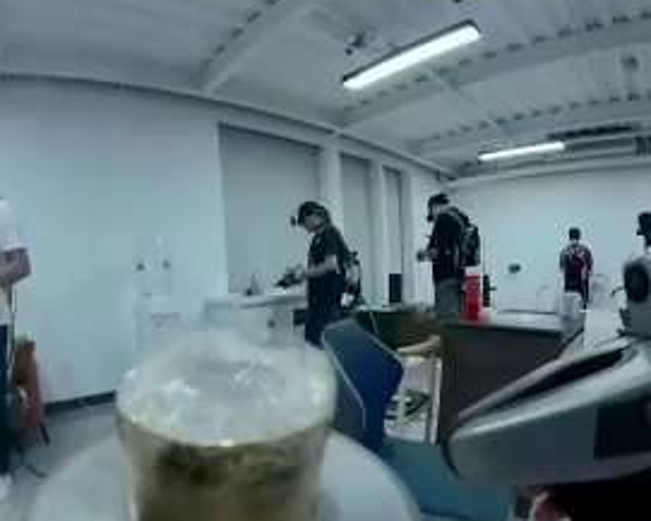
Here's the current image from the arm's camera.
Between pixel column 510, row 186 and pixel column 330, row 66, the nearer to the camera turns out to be pixel column 330, row 66.
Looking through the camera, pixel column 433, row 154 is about 551 cm away.
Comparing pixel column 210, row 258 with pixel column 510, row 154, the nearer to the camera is pixel column 210, row 258.
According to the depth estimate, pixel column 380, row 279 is 518 cm from the camera.
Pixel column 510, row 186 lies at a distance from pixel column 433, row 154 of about 145 cm.
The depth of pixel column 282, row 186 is 407 cm.
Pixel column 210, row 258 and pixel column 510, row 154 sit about 444 cm from each other.
